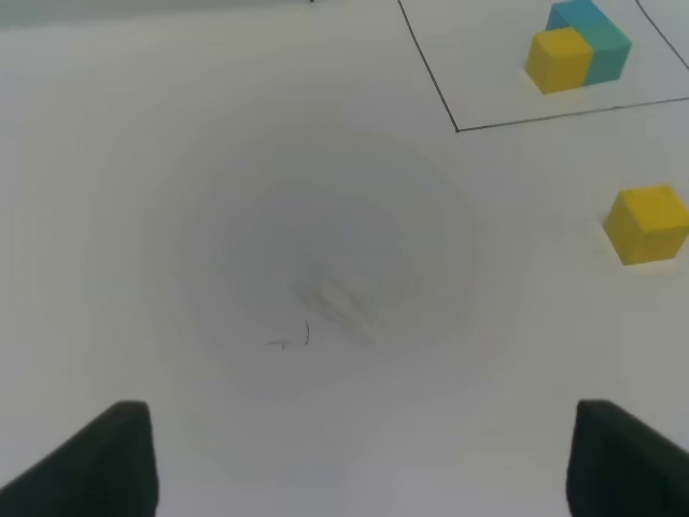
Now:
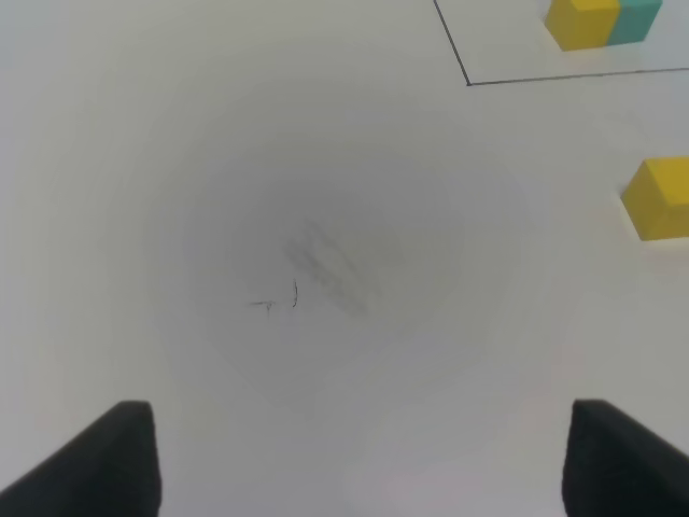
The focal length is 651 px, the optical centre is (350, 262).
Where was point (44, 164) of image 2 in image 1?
[77, 227]
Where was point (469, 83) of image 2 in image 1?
[458, 129]
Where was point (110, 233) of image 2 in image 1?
[138, 285]
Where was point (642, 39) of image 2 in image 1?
[617, 77]
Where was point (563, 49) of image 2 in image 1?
[544, 92]
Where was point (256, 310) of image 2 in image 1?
[272, 348]
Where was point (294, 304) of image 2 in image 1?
[306, 340]
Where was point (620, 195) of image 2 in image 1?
[602, 224]
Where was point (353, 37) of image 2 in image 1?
[349, 94]
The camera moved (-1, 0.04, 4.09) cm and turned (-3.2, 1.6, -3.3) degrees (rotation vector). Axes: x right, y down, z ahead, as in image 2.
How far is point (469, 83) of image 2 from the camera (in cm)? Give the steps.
In image 1: (458, 129)
Lens distortion: small
Without the rotation = (458, 129) rotated by (3.2, -1.6, 3.3) degrees = (449, 97)
Disparity in x = 449 - 469 = -20 px
Pixels from centre = 449 - 350 = 99 px
Depth = (focal length * move right - pixels from centre * move ahead) / disparity = (651 * (-1) - 99 * 4.09) / (-20) = (-651 - 404.91) / (-20) = -1055.91 / (-20) = 52.8 cm
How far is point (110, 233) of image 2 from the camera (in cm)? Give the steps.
In image 1: (138, 285)
Lens distortion: small
Without the rotation = (138, 285) rotated by (3.2, -1.6, 3.3) degrees = (118, 236)
Disparity in x = 118 - 110 = 8 px, too small to triangulate
Depth by eye ~ 41.5 cm
